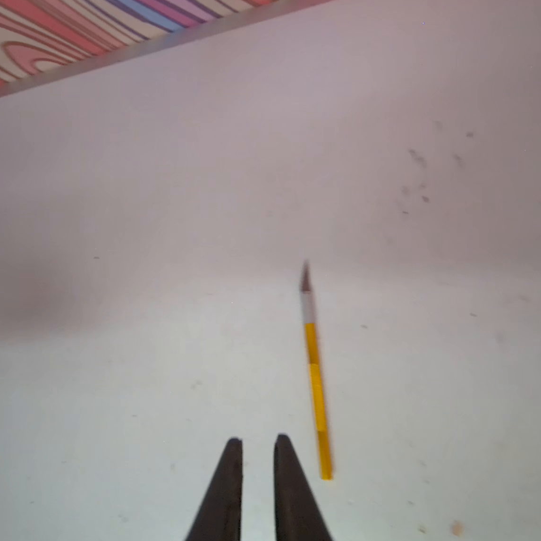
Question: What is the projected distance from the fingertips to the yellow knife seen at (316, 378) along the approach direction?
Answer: 11 centimetres.

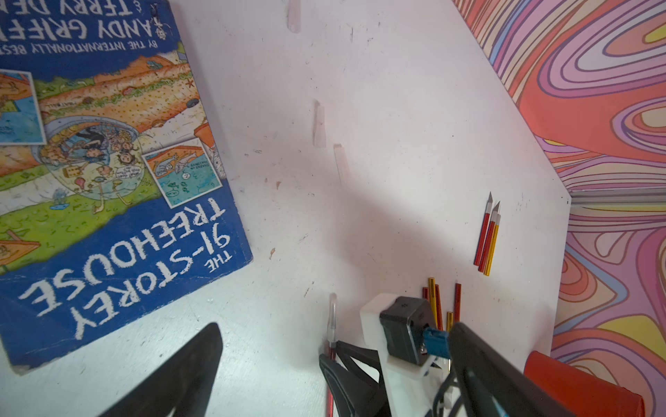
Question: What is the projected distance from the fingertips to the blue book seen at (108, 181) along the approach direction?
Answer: 7 centimetres.

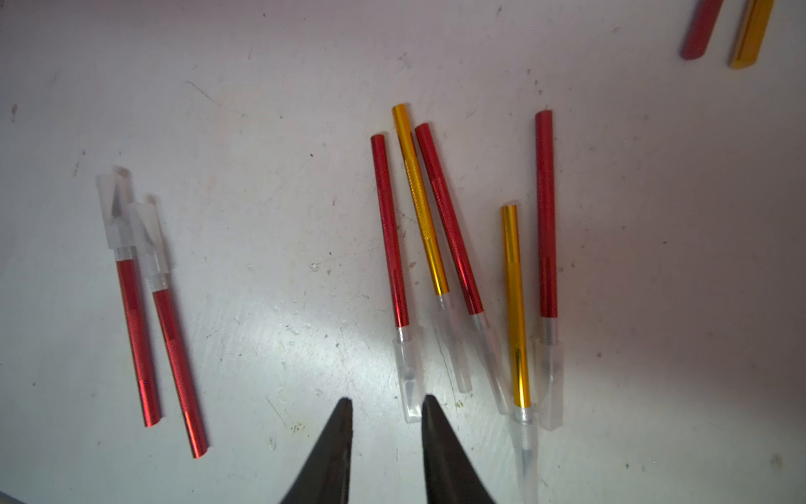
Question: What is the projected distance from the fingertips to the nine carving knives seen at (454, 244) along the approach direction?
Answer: 7 centimetres.

